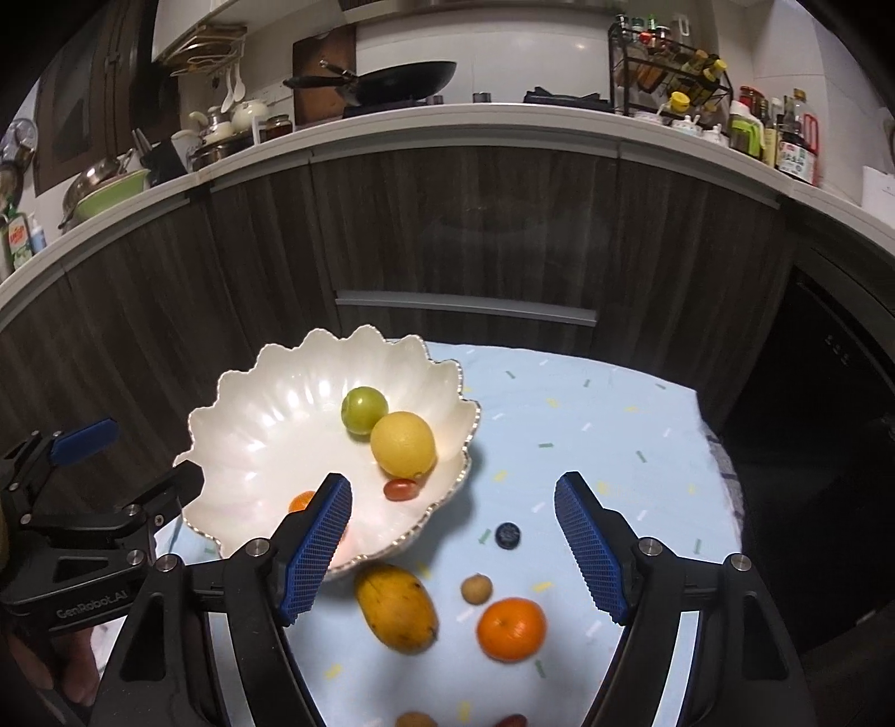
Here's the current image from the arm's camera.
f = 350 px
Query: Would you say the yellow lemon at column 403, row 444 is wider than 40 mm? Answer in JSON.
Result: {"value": true}
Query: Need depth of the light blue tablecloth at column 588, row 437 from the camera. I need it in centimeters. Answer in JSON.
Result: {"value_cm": 33.6}
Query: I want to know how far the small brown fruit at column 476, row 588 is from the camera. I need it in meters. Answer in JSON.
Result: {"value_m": 0.214}
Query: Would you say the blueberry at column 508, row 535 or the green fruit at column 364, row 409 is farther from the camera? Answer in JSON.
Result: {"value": "green fruit"}
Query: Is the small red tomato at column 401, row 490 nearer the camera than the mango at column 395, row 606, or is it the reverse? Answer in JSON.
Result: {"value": "mango"}
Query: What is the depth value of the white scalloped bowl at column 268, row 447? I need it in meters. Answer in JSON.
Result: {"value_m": 0.328}
